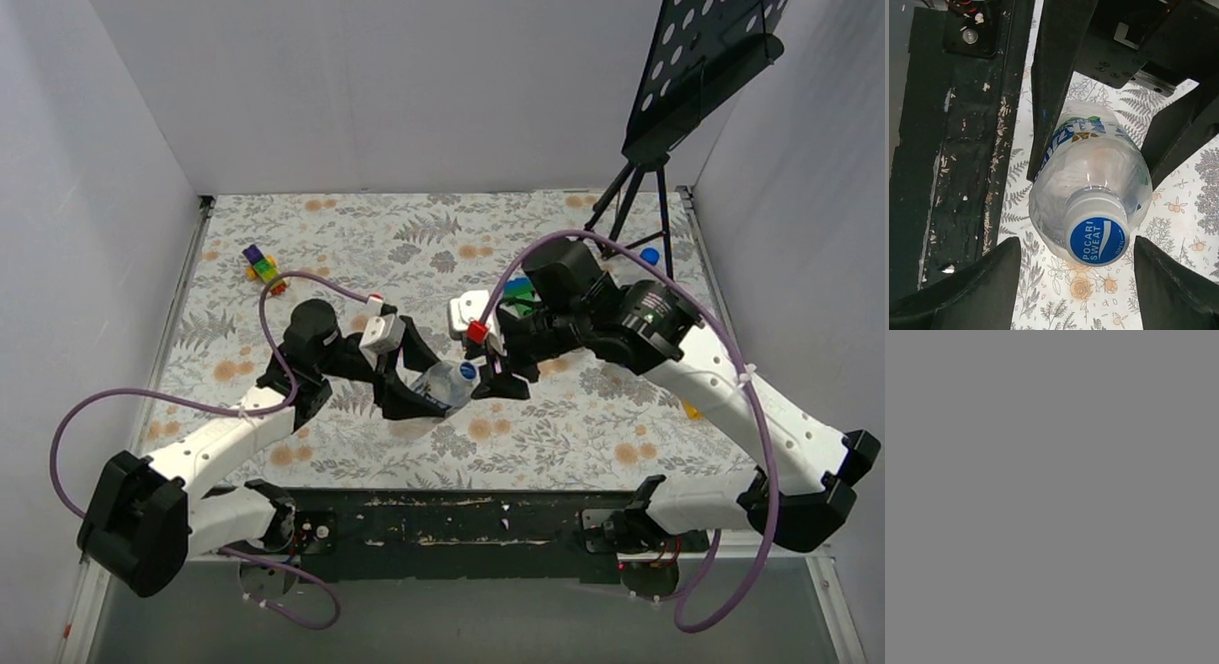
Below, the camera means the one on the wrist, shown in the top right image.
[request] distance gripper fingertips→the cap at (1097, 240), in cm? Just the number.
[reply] 1.0
